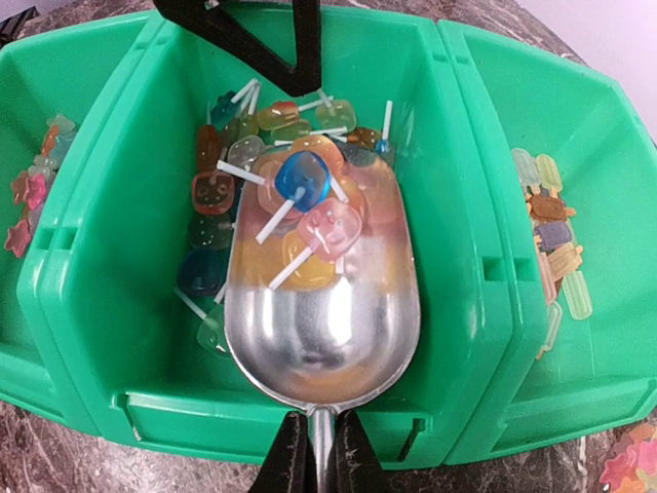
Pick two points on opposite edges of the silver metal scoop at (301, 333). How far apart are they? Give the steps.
Physical size ~ 5.4 cm
Edge pixels: (230, 347), (419, 312)
Apparent size = sqrt((419 - 230)**2 + (347 - 312)**2) = 192 px
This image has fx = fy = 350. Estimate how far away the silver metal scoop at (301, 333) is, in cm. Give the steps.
Depth = focal length * physical size / apparent size = 350 * 5.4 / 192 = 9.8 cm
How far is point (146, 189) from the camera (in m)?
0.111
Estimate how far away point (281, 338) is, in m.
0.097
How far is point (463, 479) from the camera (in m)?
0.133
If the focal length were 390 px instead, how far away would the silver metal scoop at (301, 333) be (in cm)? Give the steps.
Depth = focal length * physical size / apparent size = 390 * 5.4 / 192 = 11.0 cm
